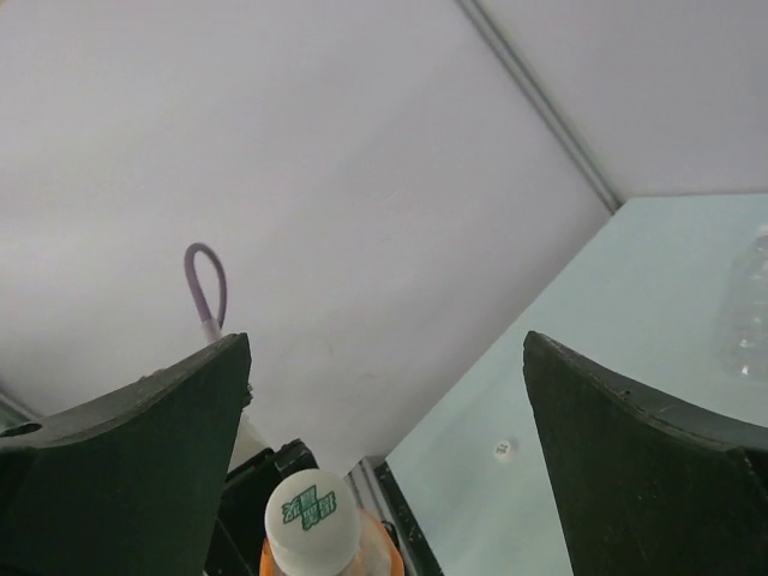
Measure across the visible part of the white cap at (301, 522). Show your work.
Real size: about 3.3 cm
Endpoints: (265, 522), (360, 522)
Size in pixels = 360 - 265 = 95 px
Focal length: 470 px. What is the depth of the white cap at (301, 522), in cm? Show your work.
Depth = focal length * real size / size in pixels = 470 * 3.3 / 95 = 16.3 cm
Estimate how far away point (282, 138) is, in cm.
80.0
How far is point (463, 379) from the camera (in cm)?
89.0
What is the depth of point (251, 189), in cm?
80.1
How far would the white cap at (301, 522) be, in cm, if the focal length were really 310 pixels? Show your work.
Depth = focal length * real size / size in pixels = 310 * 3.3 / 95 = 10.8 cm
